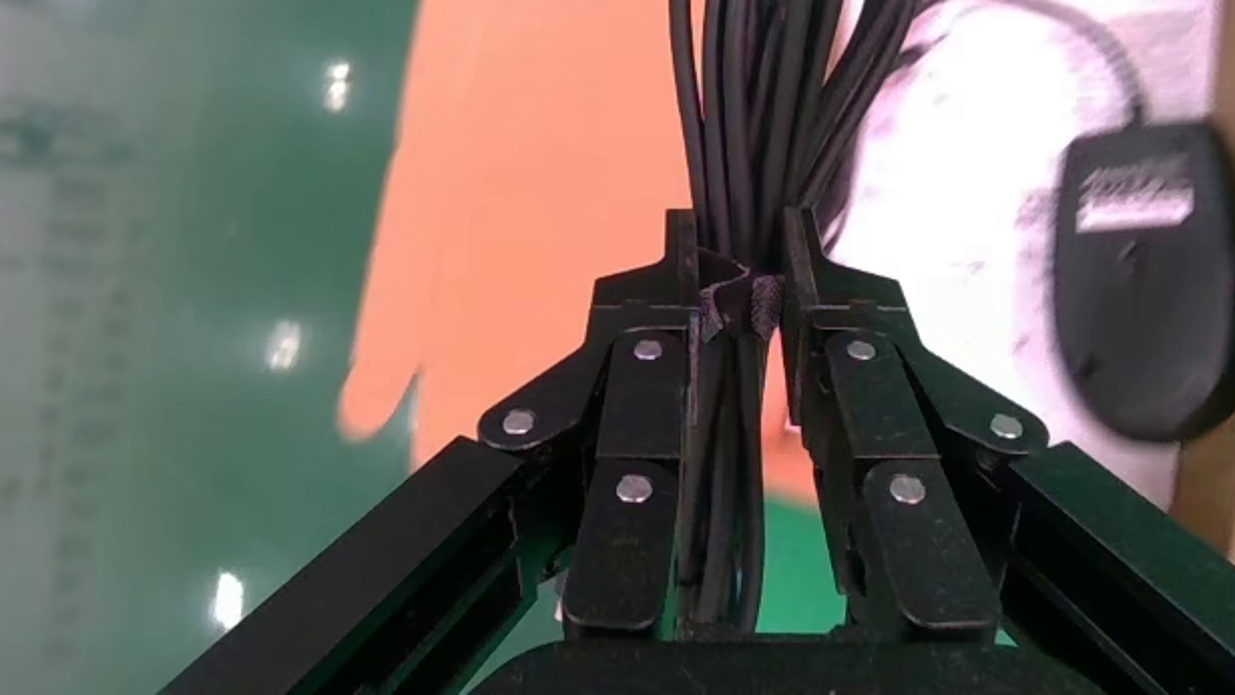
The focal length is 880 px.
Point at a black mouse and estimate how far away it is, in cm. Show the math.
Position in the image: (1155, 292)
Endpoints: (1148, 124), (1166, 441)
Size in pixels = sqrt((1166 - 1148)^2 + (441 - 124)^2) = 318 px
Real size ≈ 9.9 cm
Depth = focal length * real size / size in pixels = 880 * 9.9 / 318 = 27.4 cm
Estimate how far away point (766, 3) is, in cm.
16.3
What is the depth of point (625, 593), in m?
0.08
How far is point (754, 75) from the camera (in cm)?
16.3
